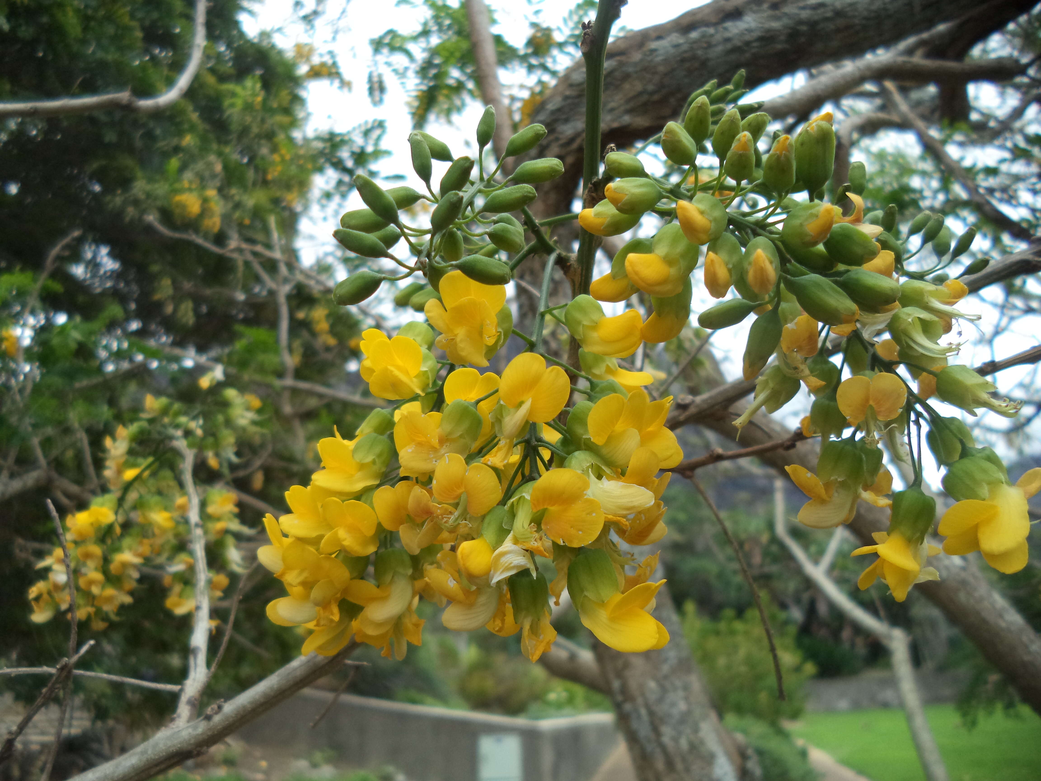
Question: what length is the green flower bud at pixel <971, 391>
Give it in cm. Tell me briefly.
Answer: Probably 2.3 centimeters.

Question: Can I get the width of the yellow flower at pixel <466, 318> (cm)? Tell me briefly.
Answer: Something like 2.5 centimeters.

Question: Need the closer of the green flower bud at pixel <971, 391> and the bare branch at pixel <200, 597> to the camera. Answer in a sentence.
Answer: Pretty sure it's the green flower bud.

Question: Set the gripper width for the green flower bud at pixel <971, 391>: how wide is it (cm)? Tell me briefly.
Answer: About 1.0 centimeters.

